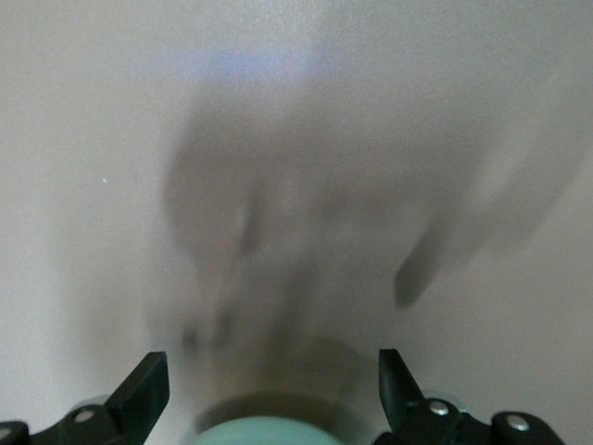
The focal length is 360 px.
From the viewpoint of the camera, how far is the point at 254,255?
6.29 inches

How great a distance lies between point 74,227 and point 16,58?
68 millimetres

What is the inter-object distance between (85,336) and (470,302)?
19.1 cm

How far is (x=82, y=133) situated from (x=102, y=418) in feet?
0.342

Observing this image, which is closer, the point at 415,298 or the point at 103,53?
the point at 103,53

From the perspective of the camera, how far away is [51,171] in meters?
0.148

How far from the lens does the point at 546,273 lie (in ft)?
0.517

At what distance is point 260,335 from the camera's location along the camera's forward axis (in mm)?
176

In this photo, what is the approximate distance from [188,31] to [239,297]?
0.366 feet

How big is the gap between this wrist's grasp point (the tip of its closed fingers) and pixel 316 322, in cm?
2.4

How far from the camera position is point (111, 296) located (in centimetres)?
17.2

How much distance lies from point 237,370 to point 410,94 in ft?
0.504

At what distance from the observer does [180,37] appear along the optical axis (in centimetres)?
12.6

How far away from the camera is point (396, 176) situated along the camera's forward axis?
143mm

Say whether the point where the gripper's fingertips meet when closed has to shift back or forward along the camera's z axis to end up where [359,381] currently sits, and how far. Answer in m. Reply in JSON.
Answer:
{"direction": "forward", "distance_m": 0.021}

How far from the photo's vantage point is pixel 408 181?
0.144 meters

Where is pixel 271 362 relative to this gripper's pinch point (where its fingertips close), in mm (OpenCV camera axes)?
(-3, 11, 19)

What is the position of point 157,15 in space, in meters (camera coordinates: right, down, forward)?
(-0.049, -0.073, 0.124)

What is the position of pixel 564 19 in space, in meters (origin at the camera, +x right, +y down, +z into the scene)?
(0.089, -0.068, 0.119)

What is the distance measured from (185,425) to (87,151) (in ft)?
0.520

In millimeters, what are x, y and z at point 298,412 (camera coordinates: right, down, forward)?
(0, 103, 195)

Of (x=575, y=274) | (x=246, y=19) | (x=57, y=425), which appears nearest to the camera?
(x=57, y=425)

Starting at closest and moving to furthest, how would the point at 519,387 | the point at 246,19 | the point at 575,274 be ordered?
the point at 246,19
the point at 575,274
the point at 519,387

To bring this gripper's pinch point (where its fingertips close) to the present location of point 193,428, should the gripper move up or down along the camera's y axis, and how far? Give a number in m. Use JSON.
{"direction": "down", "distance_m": 0.058}

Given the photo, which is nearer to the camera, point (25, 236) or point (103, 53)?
point (103, 53)

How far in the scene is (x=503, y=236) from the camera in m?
0.152

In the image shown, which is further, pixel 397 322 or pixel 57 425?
pixel 397 322
